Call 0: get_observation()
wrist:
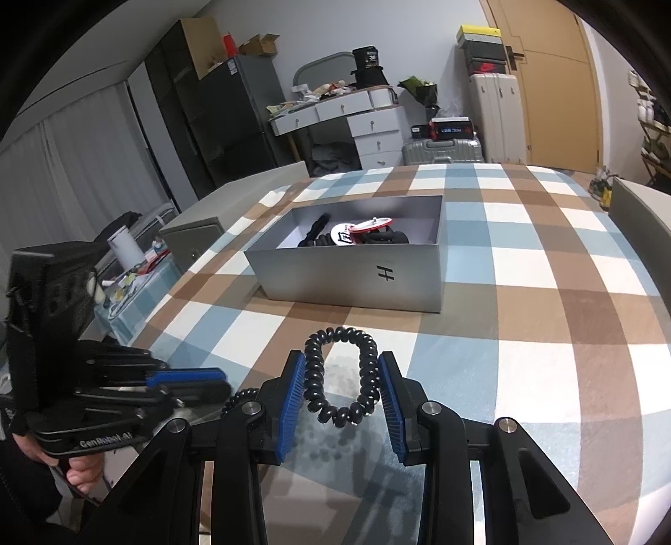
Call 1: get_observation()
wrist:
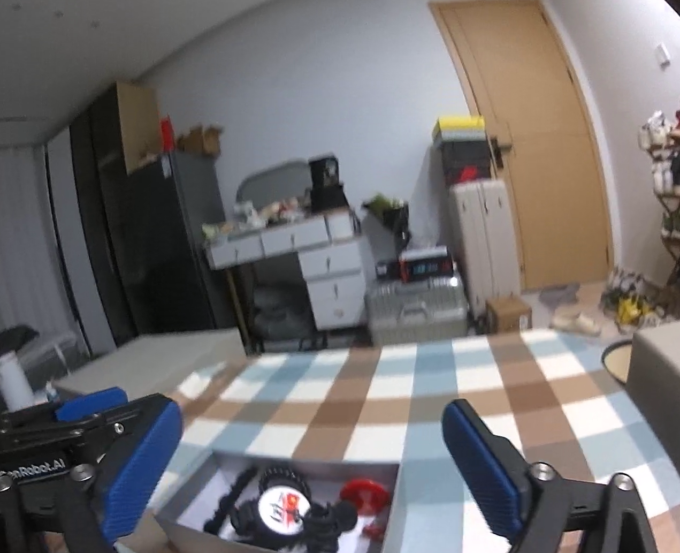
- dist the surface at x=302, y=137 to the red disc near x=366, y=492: 88.2 inches
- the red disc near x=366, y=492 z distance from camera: 8.8 inches
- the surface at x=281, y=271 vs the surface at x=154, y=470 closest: the surface at x=154, y=470
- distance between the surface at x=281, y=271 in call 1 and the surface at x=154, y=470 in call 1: 88.9 inches
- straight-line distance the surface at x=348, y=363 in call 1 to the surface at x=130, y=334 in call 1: 101.7 inches
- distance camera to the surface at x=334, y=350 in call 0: 7.9 inches
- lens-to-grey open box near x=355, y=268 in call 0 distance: 7.9 inches
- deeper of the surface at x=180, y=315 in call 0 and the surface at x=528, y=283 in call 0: the surface at x=180, y=315 in call 0
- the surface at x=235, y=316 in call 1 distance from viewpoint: 87.1 inches
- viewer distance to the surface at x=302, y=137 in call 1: 84.0 inches
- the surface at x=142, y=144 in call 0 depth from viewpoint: 82.6 inches
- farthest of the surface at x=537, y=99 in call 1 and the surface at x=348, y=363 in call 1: the surface at x=537, y=99 in call 1
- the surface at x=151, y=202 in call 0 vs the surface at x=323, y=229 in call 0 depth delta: 88.1 inches
